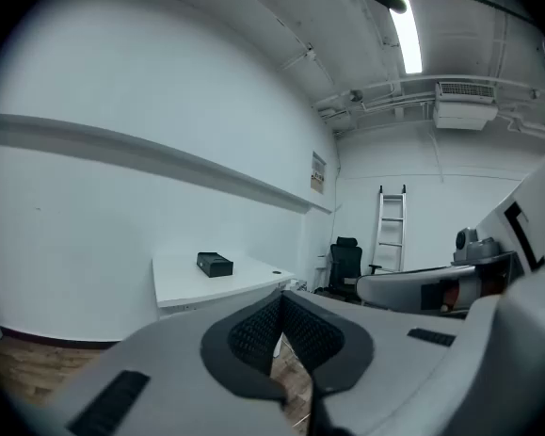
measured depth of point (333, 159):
2.56 metres
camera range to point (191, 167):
1.04 metres
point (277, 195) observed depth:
1.73 metres
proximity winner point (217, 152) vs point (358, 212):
point (217, 152)
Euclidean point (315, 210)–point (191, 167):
1.92 metres
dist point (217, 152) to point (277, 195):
0.89 metres
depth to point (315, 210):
2.33 metres
